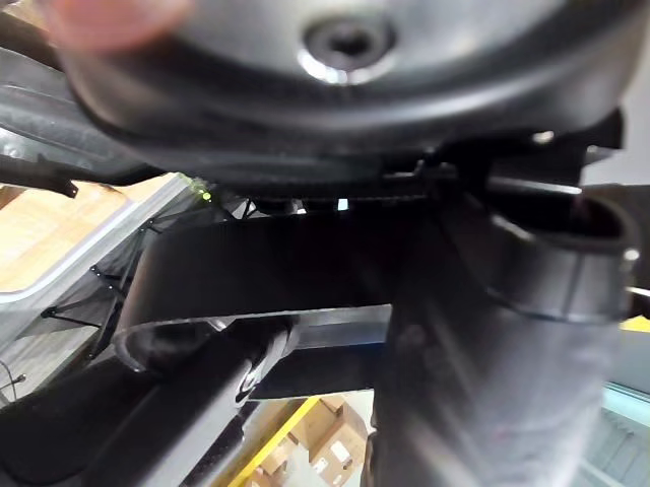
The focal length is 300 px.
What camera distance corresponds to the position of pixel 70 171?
0.374 m

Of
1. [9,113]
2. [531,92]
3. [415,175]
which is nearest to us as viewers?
[531,92]

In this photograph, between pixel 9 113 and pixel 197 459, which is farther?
pixel 9 113

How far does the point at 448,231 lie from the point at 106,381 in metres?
0.091

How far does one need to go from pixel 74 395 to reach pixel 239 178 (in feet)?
0.217

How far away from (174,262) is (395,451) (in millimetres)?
70

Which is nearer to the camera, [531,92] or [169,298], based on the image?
[531,92]

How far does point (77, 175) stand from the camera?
385mm

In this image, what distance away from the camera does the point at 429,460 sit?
61mm

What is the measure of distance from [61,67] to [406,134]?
0.397 m

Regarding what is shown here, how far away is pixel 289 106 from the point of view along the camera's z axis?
0.150 ft

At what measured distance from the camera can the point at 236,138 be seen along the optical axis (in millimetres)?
51

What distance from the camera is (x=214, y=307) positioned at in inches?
2.91

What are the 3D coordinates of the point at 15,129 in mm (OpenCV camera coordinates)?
(-313, -128, 285)

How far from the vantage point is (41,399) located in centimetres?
7.0

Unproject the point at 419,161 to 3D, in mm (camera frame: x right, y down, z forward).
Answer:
(16, -19, 59)

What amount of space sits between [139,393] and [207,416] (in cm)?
1.9

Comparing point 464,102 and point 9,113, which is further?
point 9,113

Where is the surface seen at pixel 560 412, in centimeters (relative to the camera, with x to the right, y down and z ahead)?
(3.4, 2.3, 4.7)

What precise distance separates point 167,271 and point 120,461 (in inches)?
1.72

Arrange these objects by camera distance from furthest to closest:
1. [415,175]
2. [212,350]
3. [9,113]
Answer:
[9,113]
[212,350]
[415,175]

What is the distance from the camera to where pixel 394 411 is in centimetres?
6.6

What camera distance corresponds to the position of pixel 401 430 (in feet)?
0.212
